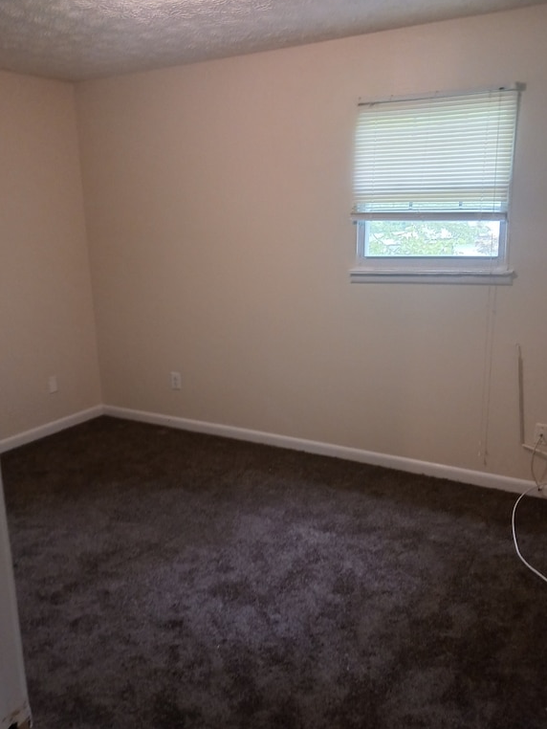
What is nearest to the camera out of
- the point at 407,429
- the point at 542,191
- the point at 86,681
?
the point at 86,681

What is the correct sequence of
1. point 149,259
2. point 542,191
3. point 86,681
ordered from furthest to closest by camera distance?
point 149,259 → point 542,191 → point 86,681

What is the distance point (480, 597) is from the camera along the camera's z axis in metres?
2.40

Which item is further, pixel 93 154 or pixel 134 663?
pixel 93 154

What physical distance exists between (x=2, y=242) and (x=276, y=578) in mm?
2835

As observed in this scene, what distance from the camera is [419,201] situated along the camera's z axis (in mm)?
3263

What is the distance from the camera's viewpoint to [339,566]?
2.63 m

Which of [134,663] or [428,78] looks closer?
[134,663]

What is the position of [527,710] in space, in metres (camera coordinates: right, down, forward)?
(0.79, 1.08, 1.84)

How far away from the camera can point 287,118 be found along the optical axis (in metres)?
3.56

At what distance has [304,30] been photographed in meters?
3.14

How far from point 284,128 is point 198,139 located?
63 centimetres

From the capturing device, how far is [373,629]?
2.22m

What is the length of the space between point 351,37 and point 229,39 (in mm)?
665

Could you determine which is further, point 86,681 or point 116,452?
point 116,452

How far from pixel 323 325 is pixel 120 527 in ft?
5.54

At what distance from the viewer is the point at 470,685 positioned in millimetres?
1945

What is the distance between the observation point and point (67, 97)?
4.25m

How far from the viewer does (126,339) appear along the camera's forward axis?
454 centimetres

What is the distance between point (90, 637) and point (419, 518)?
1684 mm

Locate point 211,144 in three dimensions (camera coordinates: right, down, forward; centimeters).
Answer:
(-40, -141, 385)

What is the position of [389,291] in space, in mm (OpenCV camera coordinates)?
(672, -422, 3463)

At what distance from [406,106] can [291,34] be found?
725 mm
